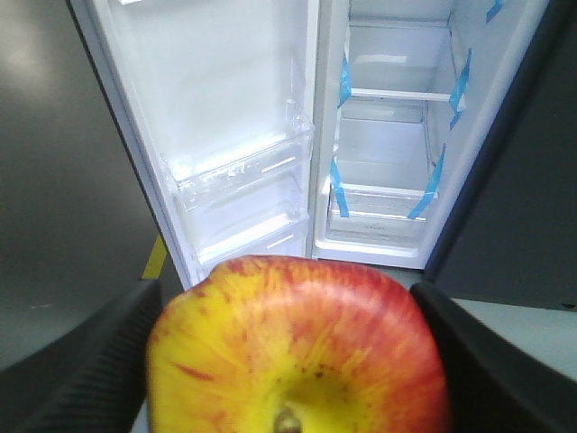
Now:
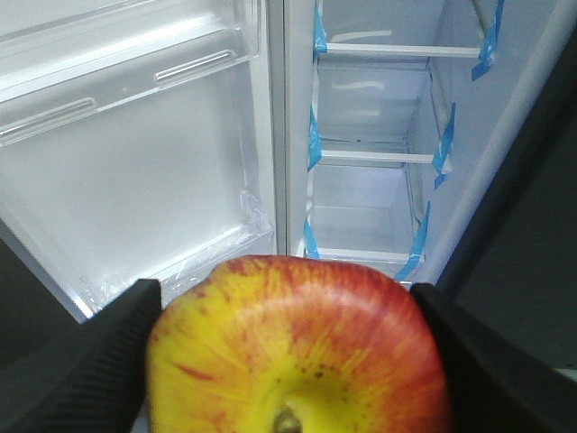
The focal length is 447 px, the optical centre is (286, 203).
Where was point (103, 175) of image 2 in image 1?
[186, 65]
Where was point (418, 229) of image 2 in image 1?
[433, 171]
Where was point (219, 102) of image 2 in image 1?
[278, 11]
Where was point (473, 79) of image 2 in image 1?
[488, 21]
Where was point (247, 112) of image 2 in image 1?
[300, 20]
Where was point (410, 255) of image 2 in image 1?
[425, 193]
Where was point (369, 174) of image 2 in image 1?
[390, 128]
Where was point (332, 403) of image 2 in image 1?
moved
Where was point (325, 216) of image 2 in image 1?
[347, 168]
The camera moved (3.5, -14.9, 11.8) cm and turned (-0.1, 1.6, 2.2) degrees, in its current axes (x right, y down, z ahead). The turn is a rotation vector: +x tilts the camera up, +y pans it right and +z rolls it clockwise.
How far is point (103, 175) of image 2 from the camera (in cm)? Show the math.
In image 1: (186, 65)
Lens distortion: small
With the camera's turn undone = (186, 65) rotated by (0.1, -1.6, -2.2) degrees = (167, 67)
Disparity in y = 67 − 175 = -108 px
Pixels from centre = 67 − 203 = -136 px
Depth = (focal length × move down − pixels from centre × move ahead) / disparity = (447 × (-14.9) − (-136) × 11.8) / (-108) = (-6660.3 − (-1604.8)) / (-108) = -5055.5 / (-108) = 46.8 cm
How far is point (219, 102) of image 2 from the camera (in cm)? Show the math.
In image 1: (278, 11)
Lens distortion: small
With the camera's turn undone = (278, 11) rotated by (0.1, -1.6, -2.2) degrees = (258, 11)
Disparity in y = 11 − 102 = -91 px
Pixels from centre = 11 − 203 = -192 px
Depth = (focal length × move down − pixels from centre × move ahead) / disparity = (447 × (-14.9) − (-192) × 11.8) / (-91) = (-6660.3 − (-2265.6)) / (-91) = -4394.7 / (-91) = 48.3 cm
